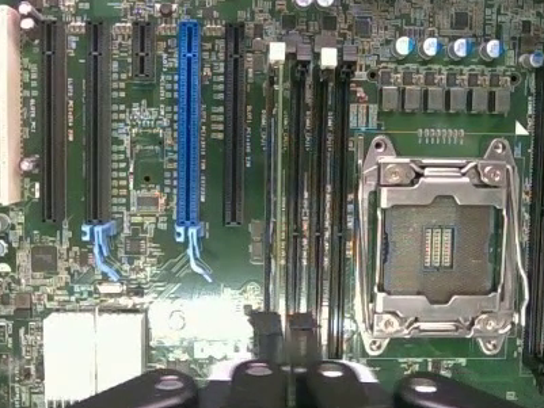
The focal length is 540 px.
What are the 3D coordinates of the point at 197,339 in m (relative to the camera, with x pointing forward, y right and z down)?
(0.254, -0.035, 0.063)

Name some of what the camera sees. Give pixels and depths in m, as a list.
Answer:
- ram (278,185): 0.245 m

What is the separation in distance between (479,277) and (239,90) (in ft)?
0.464

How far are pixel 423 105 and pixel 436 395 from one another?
168mm

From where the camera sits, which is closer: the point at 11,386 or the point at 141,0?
the point at 141,0

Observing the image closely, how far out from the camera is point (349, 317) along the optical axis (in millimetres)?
255

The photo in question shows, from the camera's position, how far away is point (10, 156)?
22.8 centimetres

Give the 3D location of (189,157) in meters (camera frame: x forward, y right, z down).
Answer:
(0.238, -0.037, -0.021)

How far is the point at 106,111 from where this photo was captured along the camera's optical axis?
0.776ft

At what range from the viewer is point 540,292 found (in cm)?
25.5

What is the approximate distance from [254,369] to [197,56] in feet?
0.508

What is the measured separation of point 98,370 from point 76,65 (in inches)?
5.45

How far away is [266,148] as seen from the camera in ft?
0.800

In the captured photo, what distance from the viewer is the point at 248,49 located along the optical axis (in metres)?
0.238

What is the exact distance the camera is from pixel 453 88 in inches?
9.41

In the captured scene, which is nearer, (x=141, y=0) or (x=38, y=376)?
(x=141, y=0)

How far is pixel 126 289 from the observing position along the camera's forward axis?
250 mm
